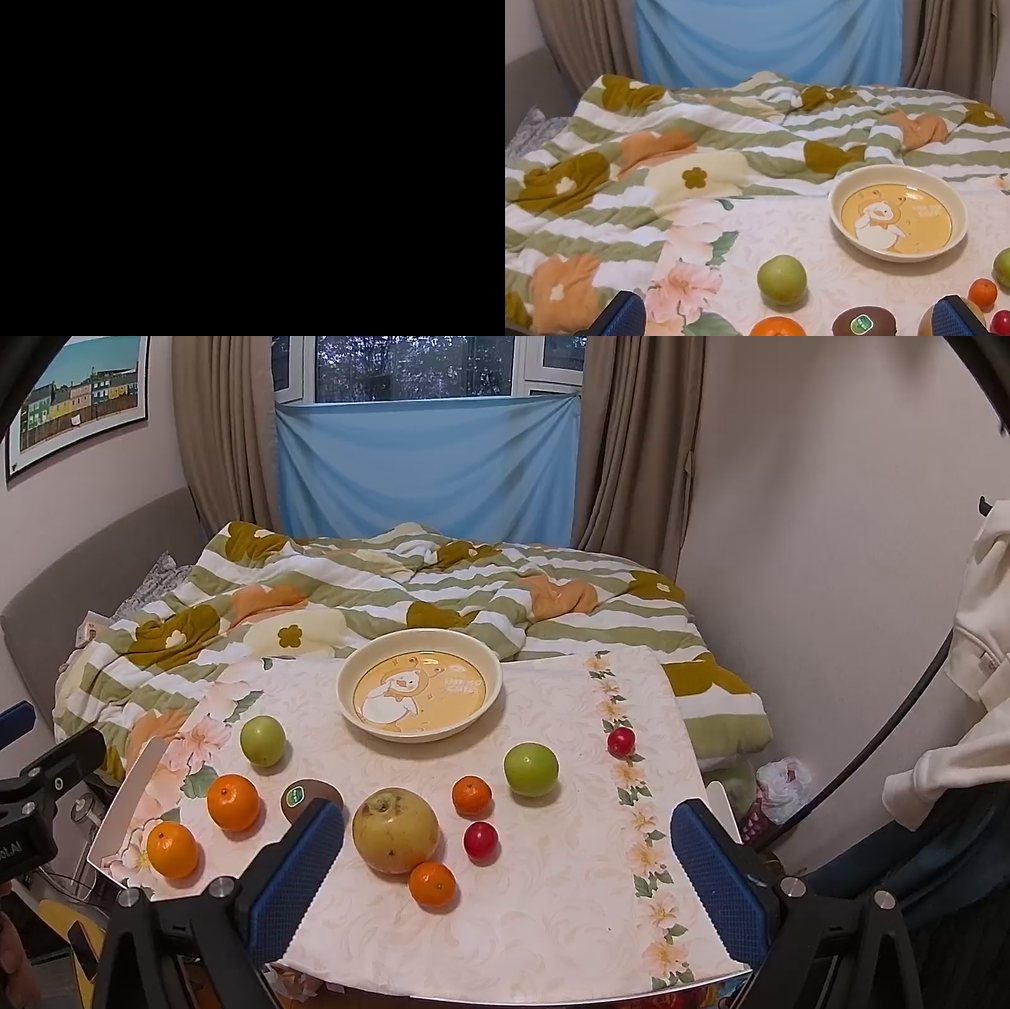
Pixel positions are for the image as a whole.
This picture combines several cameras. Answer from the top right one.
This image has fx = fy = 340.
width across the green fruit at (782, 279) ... 0.053 m
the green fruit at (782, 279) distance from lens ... 0.355 m
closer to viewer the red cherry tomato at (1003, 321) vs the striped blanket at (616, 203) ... the red cherry tomato
